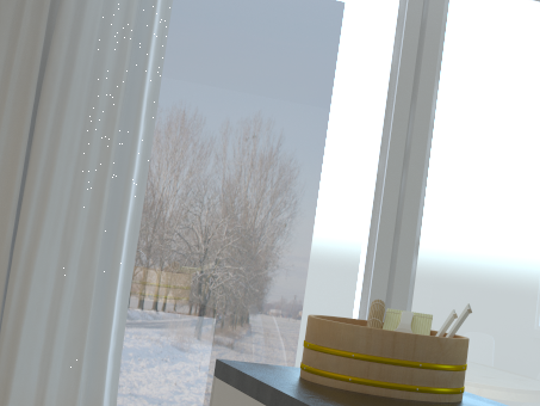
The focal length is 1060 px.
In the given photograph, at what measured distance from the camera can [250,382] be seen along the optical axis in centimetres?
231

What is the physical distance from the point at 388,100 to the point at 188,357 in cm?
118

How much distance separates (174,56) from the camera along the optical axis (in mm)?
3715

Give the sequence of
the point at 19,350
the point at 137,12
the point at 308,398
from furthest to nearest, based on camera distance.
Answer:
1. the point at 137,12
2. the point at 19,350
3. the point at 308,398

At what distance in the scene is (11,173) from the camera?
3.38 m

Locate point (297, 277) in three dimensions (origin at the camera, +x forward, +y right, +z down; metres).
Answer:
(3.85, 0.10, 0.27)

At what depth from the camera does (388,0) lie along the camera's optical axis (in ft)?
13.0

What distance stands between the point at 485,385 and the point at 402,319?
160 centimetres

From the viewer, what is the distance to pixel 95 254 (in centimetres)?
343

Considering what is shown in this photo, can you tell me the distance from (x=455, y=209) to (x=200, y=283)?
1.03 meters

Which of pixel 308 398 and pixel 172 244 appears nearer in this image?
pixel 308 398

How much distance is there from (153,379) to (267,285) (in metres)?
0.51

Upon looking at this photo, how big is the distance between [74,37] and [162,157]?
529 millimetres

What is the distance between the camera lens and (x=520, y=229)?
413 centimetres

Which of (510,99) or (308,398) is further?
(510,99)

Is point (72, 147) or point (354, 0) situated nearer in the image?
point (72, 147)

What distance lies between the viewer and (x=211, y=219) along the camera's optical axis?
3752 mm

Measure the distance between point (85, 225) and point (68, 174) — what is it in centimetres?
17

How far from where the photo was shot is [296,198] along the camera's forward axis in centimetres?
385

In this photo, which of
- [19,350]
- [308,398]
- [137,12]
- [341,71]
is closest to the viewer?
[308,398]

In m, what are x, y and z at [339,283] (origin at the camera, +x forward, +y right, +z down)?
(3.89, 0.25, 0.29)

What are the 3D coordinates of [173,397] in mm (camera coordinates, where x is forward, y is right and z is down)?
(3707, -327, 657)

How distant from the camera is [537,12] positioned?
13.7ft
